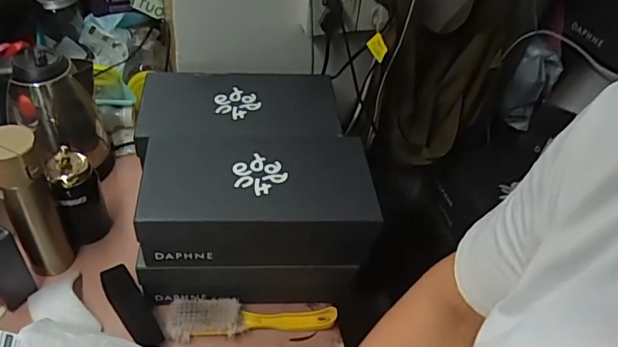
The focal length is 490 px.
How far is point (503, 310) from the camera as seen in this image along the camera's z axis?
310 mm

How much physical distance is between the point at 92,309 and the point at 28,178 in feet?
0.681

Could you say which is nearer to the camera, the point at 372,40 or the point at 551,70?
the point at 372,40

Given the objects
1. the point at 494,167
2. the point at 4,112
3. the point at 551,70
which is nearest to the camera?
the point at 4,112

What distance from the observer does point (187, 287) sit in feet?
2.158

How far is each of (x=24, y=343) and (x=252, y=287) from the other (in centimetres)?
29.2

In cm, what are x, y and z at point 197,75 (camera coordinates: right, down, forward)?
(-18.1, -15.9, 79.4)

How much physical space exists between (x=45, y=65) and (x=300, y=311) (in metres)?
0.523

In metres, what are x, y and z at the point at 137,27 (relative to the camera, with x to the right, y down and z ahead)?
(-0.382, -0.323, 1.078)

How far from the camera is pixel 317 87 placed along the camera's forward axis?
80.8 centimetres

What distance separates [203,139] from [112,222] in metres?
0.240

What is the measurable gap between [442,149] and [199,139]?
1.659ft

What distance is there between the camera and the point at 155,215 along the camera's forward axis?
0.555 meters

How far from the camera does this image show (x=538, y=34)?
0.973 m

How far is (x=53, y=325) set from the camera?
56.0 centimetres

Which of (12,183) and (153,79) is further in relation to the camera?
(153,79)

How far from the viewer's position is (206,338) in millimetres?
649

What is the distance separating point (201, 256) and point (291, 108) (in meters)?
0.264

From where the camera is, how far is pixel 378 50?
80.3cm

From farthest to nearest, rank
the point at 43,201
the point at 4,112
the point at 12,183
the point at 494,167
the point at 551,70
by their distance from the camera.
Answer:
the point at 494,167, the point at 551,70, the point at 4,112, the point at 43,201, the point at 12,183

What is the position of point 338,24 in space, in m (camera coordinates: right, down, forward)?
(0.047, -0.250, 0.858)

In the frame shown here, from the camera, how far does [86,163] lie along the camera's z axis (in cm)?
68.0

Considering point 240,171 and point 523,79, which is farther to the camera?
point 523,79
